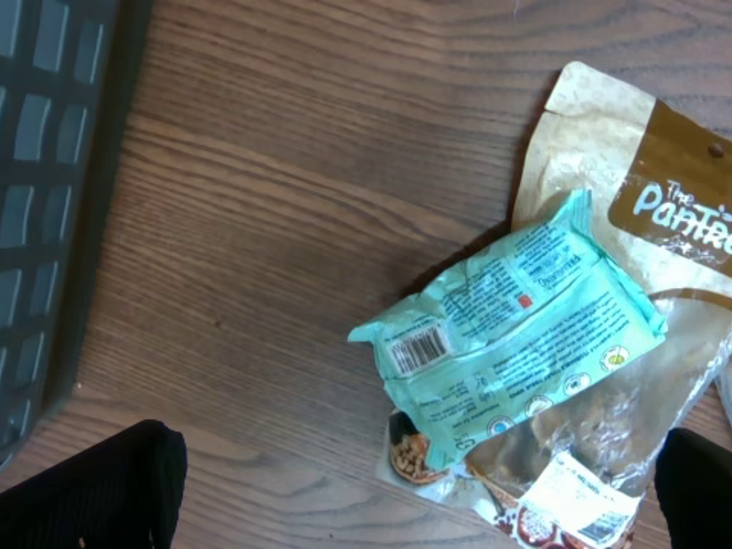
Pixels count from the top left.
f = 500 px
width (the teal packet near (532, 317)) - 7.4 cm
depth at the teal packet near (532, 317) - 21.4 cm
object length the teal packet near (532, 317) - 11.5 cm
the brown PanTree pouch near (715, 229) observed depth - 20.6 cm
